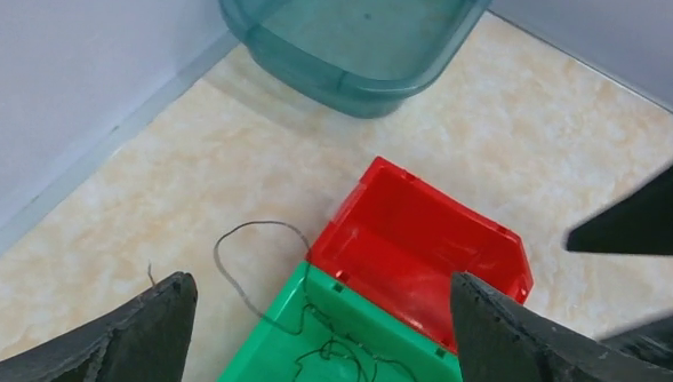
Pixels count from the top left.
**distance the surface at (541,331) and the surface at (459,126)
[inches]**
19 in.

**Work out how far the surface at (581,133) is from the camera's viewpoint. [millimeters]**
591 mm.

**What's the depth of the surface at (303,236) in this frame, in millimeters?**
472 mm.

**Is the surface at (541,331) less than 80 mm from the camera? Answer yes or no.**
No.

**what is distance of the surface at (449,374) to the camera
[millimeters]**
361 mm.

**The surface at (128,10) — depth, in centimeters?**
45 cm.

